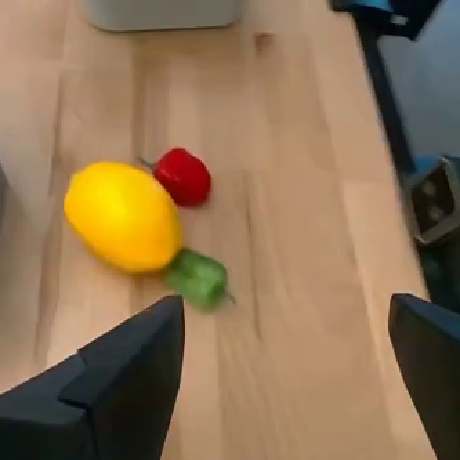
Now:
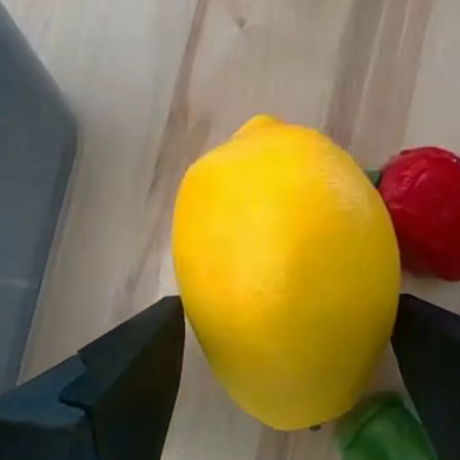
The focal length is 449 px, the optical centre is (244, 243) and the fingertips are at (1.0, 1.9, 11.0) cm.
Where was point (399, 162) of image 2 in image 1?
[164, 158]
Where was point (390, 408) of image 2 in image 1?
[186, 252]
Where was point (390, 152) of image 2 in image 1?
[160, 156]
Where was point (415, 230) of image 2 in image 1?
[175, 186]
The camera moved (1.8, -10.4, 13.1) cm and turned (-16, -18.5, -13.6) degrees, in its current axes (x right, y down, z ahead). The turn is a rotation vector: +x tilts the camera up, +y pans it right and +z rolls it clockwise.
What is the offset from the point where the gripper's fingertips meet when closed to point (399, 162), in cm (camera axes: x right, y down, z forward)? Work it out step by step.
Match in image 1: (164, 158)
Lens distortion: small
Without the rotation = (164, 158) rotated by (16, 18.5, 13.6) degrees = (350, 16)
Disparity in y = 16 - 162 = -146 px
Pixels from centre = 16 - 243 = -227 px
Depth = (focal length * move down - pixels from centre * move ahead) / disparity = (449 * (-10.4) - (-227) * 13.1) / (-146) = (-4669.6 - (-2973.7)) / (-146) = -1695.9 / (-146) = 11.6 cm
Right of the camera = (x - centre x) * depth / focal length = (399 - 244) * 11.6 / 449 = 4.0 cm
Down from the camera = (y - centre y) * depth / focal length = (162 - 243) * 11.6 / 449 = -2.1 cm
From the fingertips = (right, down, depth) - fingertips = (4.0, -2.1, 11.6) - (1.0, 1.9, 11.0) = (3.0, -4.0, 0.6) cm
Between the fingers? no
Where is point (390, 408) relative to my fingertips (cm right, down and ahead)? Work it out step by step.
Match in image 1: (186, 252)
Lens distortion: small
Without the rotation = (186, 252) rotated by (16, 18.5, 13.6) degrees = (348, 127)
Disparity in y = 127 - 408 = -281 px
Pixels from centre = 127 - 243 = -116 px
Depth = (focal length * move down - pixels from centre * move ahead) / disparity = (449 * (-10.4) - (-116) * 13.1) / (-281) = (-4669.6 - (-1519.6)) / (-281) = -3150 / (-281) = 11.2 cm
Right of the camera = (x - centre x) * depth / focal length = (390 - 244) * 11.2 / 449 = 3.6 cm
Down from the camera = (y - centre y) * depth / focal length = (408 - 243) * 11.2 / 449 = 4.1 cm
From the fingertips = (right, down, depth) - fingertips = (3.6, 4.1, 11.2) - (1.0, 1.9, 11.0) = (2.6, 2.2, 0.2) cm
Between the fingers? no
